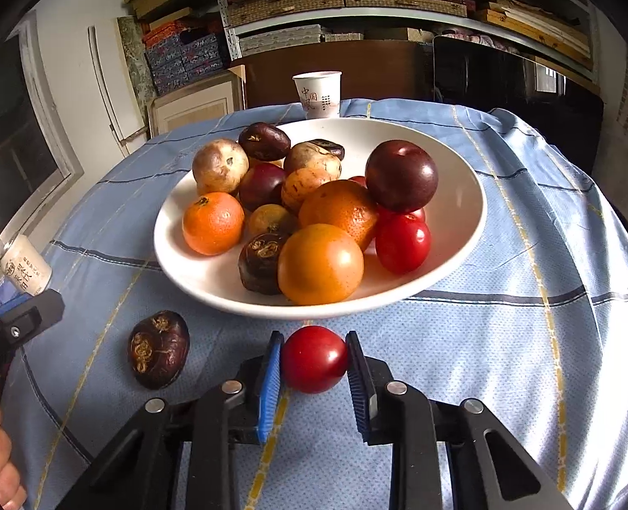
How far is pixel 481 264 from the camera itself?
15.2 centimetres

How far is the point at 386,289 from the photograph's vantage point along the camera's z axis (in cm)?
13.0

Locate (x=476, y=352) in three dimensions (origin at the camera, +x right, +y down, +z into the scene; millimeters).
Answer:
(88, 51, 113)

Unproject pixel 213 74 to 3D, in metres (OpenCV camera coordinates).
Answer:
(-0.539, -0.990, 1.075)

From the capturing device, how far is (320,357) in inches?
3.96

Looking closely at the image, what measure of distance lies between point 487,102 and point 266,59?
1000mm

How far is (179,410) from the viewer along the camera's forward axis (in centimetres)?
6.5

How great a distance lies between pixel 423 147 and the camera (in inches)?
8.67

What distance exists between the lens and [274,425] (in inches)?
4.05

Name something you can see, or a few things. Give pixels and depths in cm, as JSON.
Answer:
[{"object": "dark brown fruit", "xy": [159, 349], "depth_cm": 11.3}, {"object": "red tomato", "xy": [314, 359], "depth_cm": 10.0}, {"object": "white plate", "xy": [461, 222], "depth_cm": 14.4}, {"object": "paper cup", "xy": [318, 94], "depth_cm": 32.5}]

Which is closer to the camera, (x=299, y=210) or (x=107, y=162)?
(x=299, y=210)

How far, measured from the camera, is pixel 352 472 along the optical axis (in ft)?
0.273

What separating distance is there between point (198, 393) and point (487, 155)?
37.9 cm

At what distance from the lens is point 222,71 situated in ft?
3.245

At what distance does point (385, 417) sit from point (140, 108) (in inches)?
69.33

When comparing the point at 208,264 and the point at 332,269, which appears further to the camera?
the point at 208,264

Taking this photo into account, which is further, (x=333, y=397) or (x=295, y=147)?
(x=295, y=147)

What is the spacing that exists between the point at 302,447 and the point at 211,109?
54.62 inches
